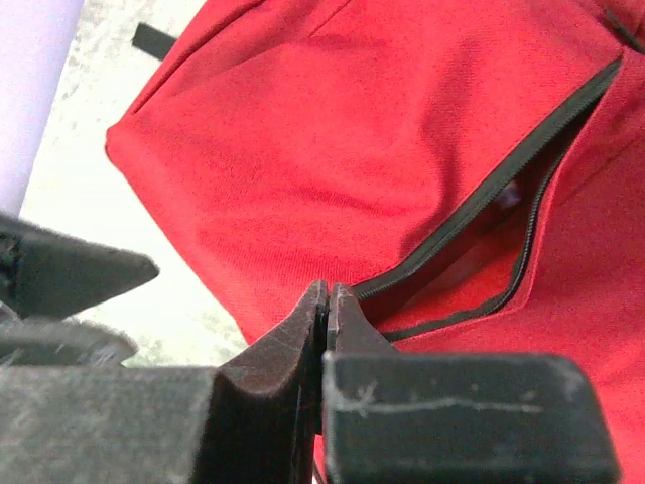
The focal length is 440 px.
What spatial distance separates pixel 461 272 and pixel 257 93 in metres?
0.150

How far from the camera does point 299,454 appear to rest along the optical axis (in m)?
0.063

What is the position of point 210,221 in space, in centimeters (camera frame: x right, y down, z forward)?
(-5.7, -1.0, 22.5)

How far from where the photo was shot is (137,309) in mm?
444

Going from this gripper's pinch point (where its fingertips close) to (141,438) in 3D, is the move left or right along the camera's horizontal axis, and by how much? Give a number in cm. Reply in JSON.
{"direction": "left", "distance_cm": 1.7}

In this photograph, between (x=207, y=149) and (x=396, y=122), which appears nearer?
(x=396, y=122)

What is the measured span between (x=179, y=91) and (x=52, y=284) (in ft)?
0.421

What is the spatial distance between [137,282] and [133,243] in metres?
0.247

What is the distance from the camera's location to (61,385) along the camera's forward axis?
34 mm

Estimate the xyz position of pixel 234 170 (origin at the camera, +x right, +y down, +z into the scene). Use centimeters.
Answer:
(-4.6, -3.8, 23.4)

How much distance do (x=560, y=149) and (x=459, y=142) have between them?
4.2 centimetres

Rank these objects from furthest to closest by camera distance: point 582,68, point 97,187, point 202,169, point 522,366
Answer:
point 97,187 > point 202,169 > point 582,68 > point 522,366

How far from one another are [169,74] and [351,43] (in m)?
0.114

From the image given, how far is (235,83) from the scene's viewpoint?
10.10 inches

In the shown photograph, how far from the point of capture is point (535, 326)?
0.657 ft

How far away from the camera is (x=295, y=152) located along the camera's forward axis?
22.7 centimetres

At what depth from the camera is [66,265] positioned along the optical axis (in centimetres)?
21.6

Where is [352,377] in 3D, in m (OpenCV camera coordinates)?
(0.002, 0.010, 0.033)

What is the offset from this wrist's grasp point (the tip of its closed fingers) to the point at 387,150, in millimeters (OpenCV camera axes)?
(26, -60, 52)

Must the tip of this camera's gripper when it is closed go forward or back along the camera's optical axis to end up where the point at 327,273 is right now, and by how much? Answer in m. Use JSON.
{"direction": "forward", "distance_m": 0.049}

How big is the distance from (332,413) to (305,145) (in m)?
0.204

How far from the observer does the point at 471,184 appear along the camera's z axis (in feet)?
0.610

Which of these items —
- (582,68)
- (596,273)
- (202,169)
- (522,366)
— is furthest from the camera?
(202,169)

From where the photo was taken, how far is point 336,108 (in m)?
0.227

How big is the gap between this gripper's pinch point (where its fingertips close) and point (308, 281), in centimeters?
5.0

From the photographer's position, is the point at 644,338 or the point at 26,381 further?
the point at 644,338

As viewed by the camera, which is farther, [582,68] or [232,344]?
[232,344]
